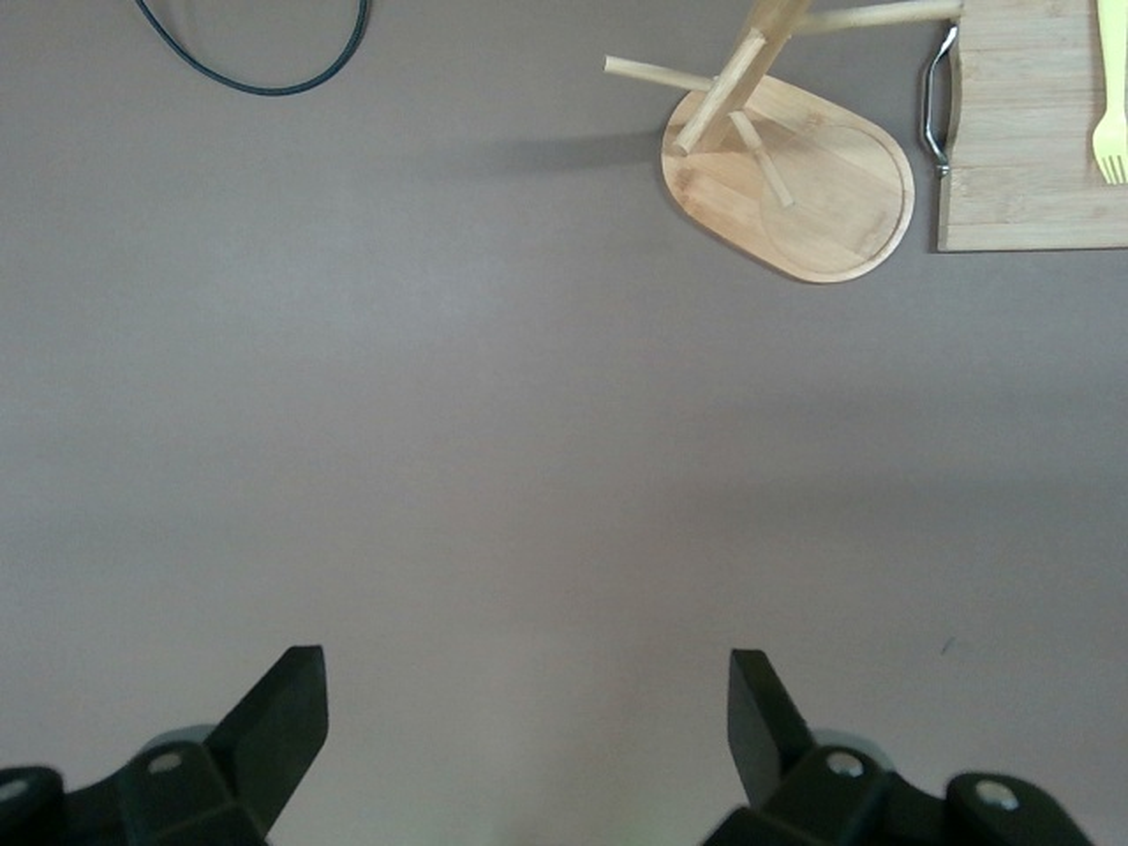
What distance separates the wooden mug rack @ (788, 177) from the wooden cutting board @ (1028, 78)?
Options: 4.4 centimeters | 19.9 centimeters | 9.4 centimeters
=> 19.9 centimeters
